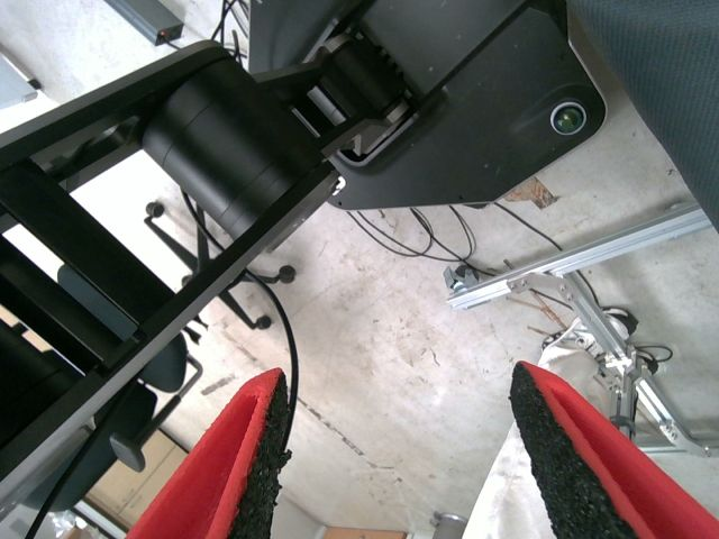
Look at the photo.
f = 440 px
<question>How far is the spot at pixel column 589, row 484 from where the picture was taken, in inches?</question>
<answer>about 2.5 in</answer>
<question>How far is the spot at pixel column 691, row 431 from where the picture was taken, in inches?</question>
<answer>about 50.8 in</answer>
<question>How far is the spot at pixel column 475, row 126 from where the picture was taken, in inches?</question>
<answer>about 29.4 in</answer>
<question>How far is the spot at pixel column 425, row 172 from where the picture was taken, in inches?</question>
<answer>about 32.1 in</answer>
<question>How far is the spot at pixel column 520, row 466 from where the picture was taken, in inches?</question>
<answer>about 34.7 in</answer>
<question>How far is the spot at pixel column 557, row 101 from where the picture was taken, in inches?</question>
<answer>about 26.8 in</answer>
